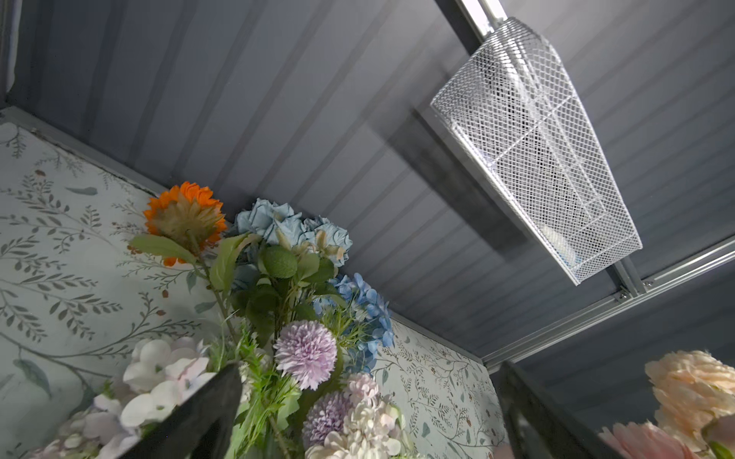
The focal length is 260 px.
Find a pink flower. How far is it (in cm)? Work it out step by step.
Pixel: (304, 346)
Opposite edges: (281, 330), (330, 372)
Size in the image = √((330 - 281)² + (372 - 330)²) = 65 px
Physical size ≈ 6.2 cm
Depth = focal length · physical size / size in the image = 260 · 6.2 / 65 = 24.8 cm
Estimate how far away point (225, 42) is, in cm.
31.7
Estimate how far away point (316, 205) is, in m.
0.470
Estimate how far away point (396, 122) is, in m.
0.391
